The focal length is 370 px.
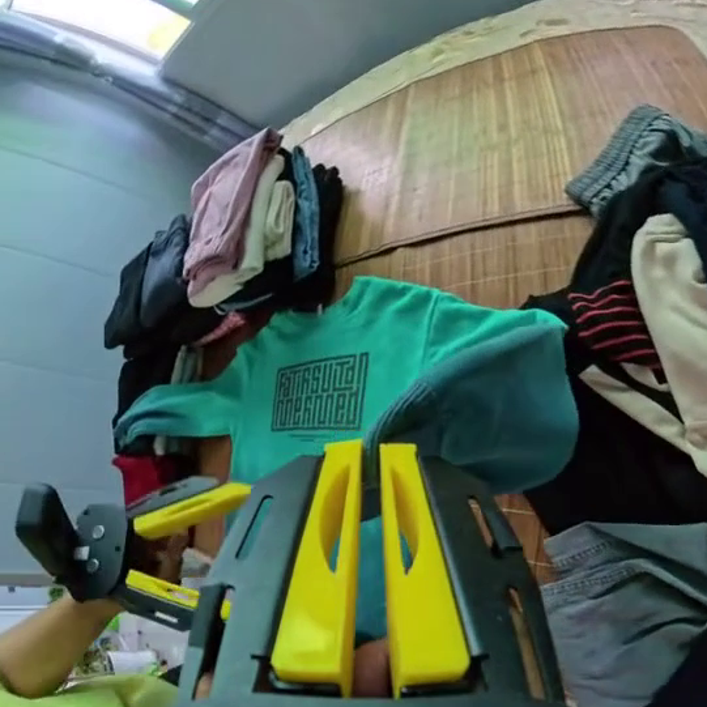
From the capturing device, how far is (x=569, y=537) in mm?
350

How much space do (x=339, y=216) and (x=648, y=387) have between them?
77.5 centimetres

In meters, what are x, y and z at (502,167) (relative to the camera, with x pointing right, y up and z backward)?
(0.266, 0.366, -0.634)

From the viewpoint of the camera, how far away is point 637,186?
1.276 feet

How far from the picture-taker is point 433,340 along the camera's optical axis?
22.79 inches

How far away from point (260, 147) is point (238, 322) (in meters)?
0.464

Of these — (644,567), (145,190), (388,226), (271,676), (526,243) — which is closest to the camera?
(271,676)

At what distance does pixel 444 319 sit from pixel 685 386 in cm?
36.1

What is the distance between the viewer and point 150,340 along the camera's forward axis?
1.091 metres

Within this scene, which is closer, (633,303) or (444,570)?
(444,570)

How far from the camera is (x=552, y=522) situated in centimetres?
37.7

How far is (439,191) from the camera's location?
715mm

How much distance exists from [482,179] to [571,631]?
75.1cm

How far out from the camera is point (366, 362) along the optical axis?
0.675 meters

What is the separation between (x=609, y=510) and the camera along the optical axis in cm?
33.0

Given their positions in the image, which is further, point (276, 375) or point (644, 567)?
point (276, 375)

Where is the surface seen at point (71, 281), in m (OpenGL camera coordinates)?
(-1.463, 0.476, -1.635)

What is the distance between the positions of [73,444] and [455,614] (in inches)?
80.99

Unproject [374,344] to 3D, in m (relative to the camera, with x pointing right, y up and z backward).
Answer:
(0.037, 0.018, -0.675)

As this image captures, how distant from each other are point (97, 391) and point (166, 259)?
1149 mm

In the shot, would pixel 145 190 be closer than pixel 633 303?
No

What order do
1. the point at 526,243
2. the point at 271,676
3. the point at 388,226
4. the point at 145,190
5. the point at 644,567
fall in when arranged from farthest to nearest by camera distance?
1. the point at 145,190
2. the point at 388,226
3. the point at 526,243
4. the point at 644,567
5. the point at 271,676

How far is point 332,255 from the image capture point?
2.799 feet
